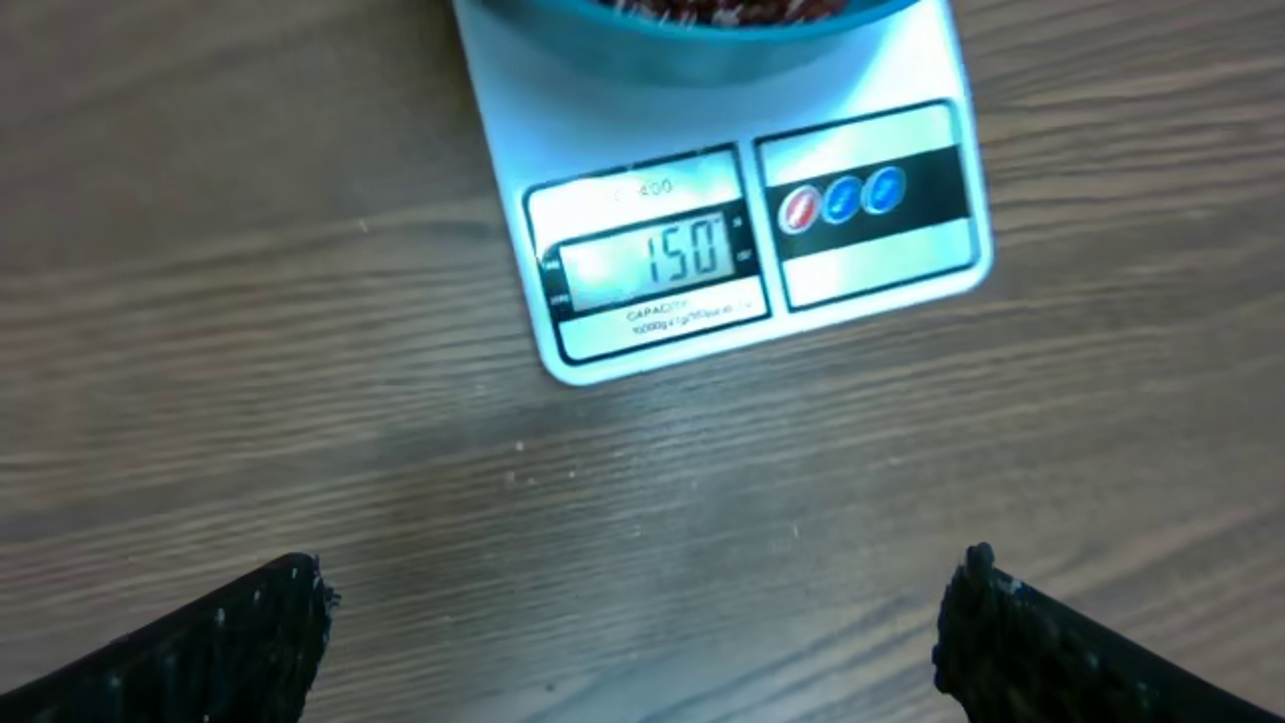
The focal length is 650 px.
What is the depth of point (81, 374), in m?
0.20
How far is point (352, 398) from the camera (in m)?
0.21
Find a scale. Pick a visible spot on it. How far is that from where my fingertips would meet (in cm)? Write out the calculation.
Where the fingertips would meet: at (638, 593), depth ~ 9.5 cm
Scale: at (737, 213), depth ~ 20.5 cm
Forward = object depth - fingertip depth = 20.5 - 9.5 = 11.0 cm
Right of the fingertips ~ 3.0 cm
Down from the fingertips ~ -8.0 cm
Straight-line distance = sqrt(forward**2 + right**2 + down**2) = sqrt(11.0**2 + 3.0**2 + (-8.0)**2) = 13.9 cm
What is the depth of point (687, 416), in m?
0.22
